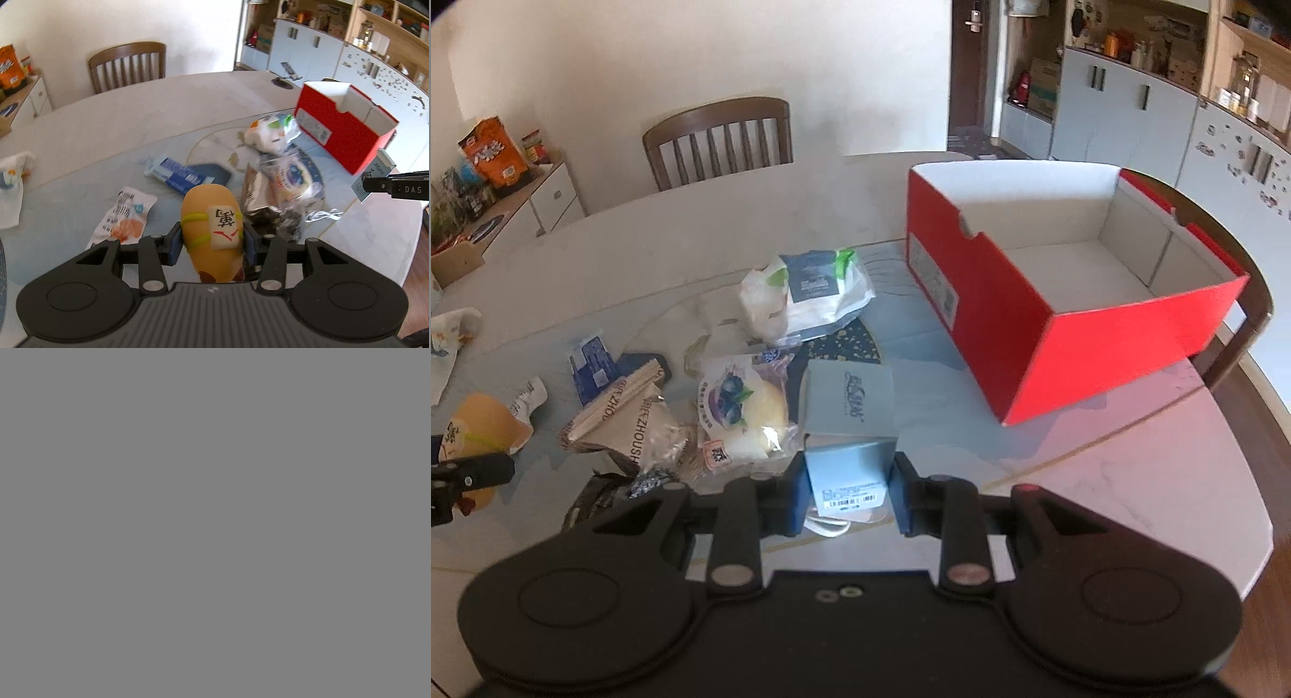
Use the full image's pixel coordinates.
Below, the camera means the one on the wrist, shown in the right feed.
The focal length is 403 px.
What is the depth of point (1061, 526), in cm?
7.4
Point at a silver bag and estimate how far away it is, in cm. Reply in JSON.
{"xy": [630, 424], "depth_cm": 23.1}
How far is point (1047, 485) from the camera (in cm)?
24.4
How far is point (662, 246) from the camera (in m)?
0.465
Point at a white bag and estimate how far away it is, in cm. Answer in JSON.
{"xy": [807, 295], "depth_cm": 33.1}
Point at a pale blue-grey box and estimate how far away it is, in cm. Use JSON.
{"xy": [851, 416], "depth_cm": 12.0}
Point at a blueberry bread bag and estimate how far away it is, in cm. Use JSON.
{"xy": [743, 409], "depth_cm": 24.7}
